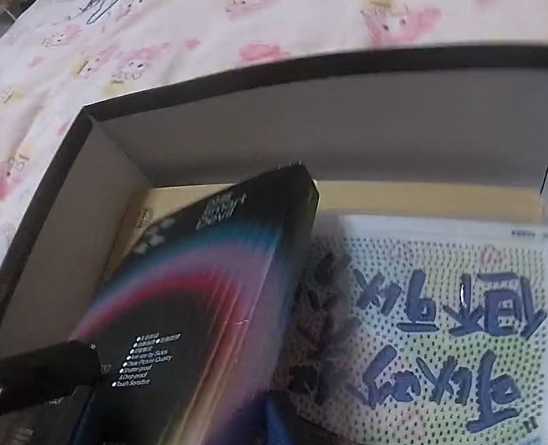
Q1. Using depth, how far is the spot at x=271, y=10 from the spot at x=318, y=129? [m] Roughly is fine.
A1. 0.27m

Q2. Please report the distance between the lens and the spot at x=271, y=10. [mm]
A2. 429mm

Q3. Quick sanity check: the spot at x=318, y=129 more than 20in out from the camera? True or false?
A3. false

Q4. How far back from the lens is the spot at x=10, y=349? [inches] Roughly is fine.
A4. 8in

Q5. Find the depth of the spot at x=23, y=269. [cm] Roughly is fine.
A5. 21cm

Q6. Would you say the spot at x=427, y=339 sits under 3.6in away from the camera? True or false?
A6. false

